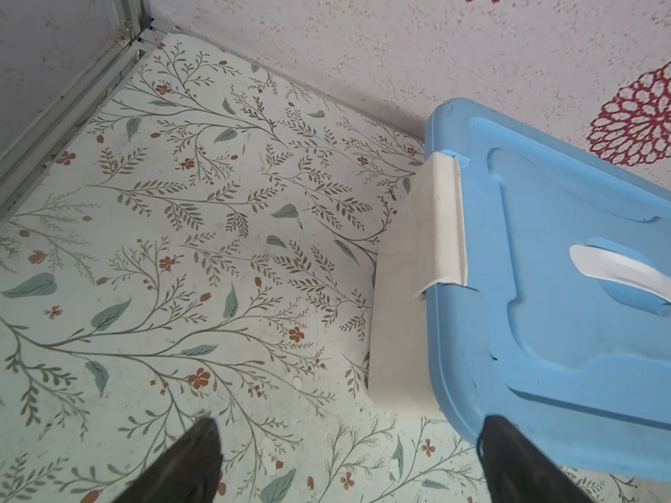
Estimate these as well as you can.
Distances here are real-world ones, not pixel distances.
The segment joining pixel (276, 425) and pixel (249, 281) has a length of 12.9 centimeters.
Pixel (230, 307) sits 31.5 centimeters from the camera.
In the real scene, pixel (230, 307) and pixel (410, 489) are separated by 23.1 centimeters, point to point.
From pixel (396, 151) to pixel (450, 244) it is 32.6 centimeters.
Relative to the camera, pixel (276, 425) sits at a depth of 28.2 centimeters.
The distance between the lens and pixel (249, 281) is 33.1 centimeters.
Pixel (410, 489) is at a depth of 28.9 centimeters.
